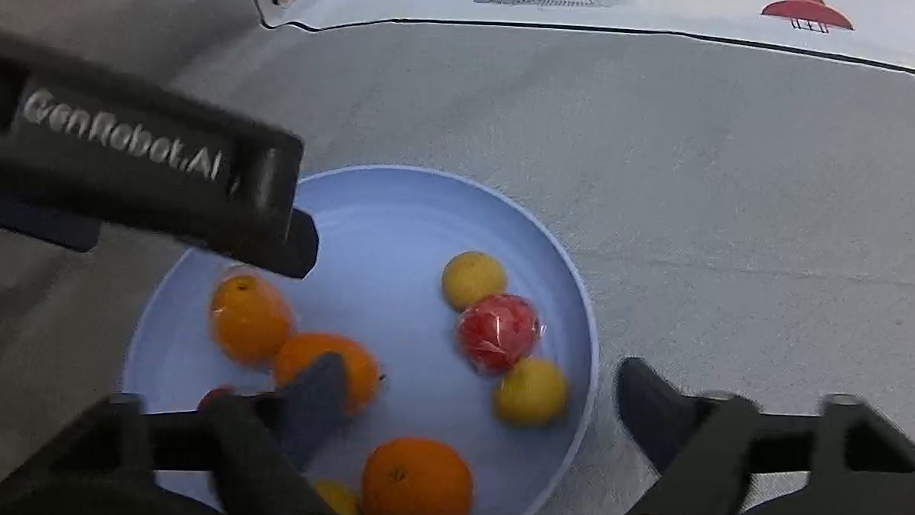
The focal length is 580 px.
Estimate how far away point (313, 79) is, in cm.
38.7
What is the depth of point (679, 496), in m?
0.06
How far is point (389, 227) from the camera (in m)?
0.27
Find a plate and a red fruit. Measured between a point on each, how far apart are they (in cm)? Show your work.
Plate: at (366, 207), depth ≈ 27.5 cm
Red fruit: at (496, 334), depth ≈ 21.2 cm
Gap in the image plane ≈ 7.9 cm
Depth gap = 27.5 - 21.2 = 6.3 cm
Distance = √(gap in the image plane² + depth gap²) = √(7.9² + 6.3²) = 10.1 cm
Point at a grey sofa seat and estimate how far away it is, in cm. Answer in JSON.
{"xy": [718, 145], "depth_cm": 29.9}
